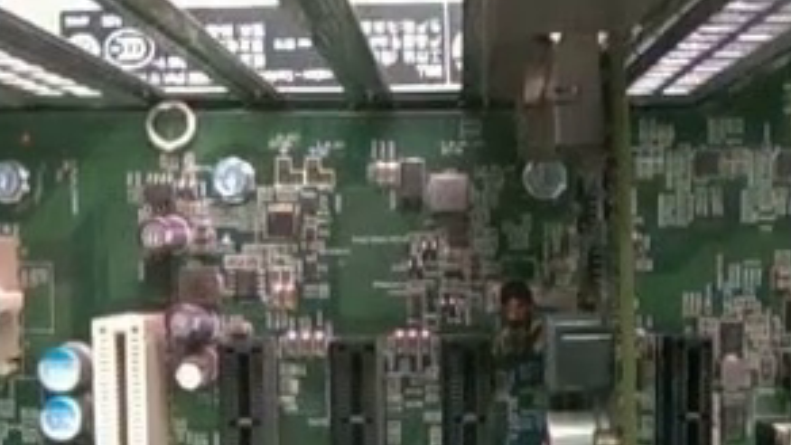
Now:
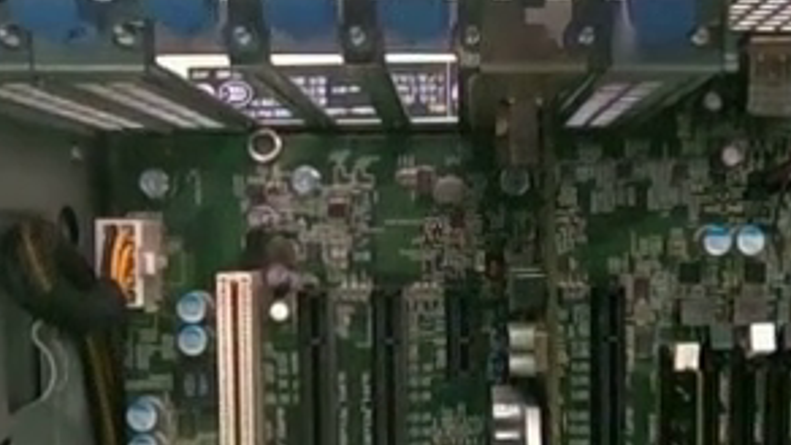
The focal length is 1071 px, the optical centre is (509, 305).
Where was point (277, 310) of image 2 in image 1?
[187, 373]
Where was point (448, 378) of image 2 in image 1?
out of view
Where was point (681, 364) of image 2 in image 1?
out of view
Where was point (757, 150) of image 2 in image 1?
out of view
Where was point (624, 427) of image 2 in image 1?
out of view
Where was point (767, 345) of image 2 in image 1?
out of view
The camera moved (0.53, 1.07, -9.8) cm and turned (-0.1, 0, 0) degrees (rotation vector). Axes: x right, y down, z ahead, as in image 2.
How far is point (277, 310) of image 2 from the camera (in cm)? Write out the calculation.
Match in image 1: (187, 373)
Lens distortion: small
Without the rotation = (187, 373) rotated by (0.1, 0, 0) degrees = (187, 371)
Shift in x = 187 - 277 = -90 px
Pixels from centre = 187 - 509 = -322 px
Depth = (focal length * move right - pixels from centre * move ahead) / shift = (1071 * 0.53 - (-322) * (-9.8)) / (-90) = (567.63 - 3155.6) / (-90) = -2587.97 / (-90) = 28.8 cm
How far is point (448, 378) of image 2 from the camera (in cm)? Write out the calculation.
Match in image 1: out of view, so can't triangulate
Estimated depth ~ 30.1 cm
